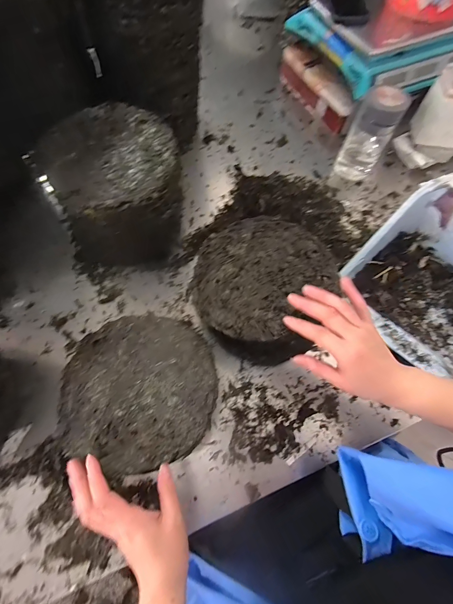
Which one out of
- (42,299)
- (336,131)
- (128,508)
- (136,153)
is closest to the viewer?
(128,508)

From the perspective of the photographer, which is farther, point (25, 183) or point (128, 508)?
point (25, 183)

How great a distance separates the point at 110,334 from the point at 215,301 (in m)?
0.15

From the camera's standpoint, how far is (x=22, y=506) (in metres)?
0.39

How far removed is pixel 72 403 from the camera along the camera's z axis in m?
0.35

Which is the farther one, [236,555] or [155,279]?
[155,279]

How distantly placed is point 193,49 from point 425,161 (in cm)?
56.2

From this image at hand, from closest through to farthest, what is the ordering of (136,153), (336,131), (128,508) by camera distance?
(128,508) < (136,153) < (336,131)

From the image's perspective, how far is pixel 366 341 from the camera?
0.33 metres

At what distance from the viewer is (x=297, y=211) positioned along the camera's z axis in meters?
0.61

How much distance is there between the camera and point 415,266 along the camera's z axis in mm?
548

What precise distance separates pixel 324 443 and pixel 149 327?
320 mm

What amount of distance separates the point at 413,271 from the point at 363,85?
41.3 centimetres

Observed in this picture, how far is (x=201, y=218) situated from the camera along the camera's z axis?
611 mm

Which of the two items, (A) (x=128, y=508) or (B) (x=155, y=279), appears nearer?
(A) (x=128, y=508)

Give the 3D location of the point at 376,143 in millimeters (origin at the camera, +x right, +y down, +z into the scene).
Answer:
(327, -345, 641)

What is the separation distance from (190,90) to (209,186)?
200 millimetres

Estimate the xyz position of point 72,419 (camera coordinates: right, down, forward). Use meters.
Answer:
(-0.192, 0.147, 0.346)

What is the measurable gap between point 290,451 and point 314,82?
0.84 m

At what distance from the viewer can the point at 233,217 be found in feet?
1.91

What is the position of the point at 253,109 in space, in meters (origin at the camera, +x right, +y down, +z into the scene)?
(0.070, -0.499, 0.756)

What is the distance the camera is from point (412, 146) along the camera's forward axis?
682 millimetres

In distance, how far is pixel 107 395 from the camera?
0.36m
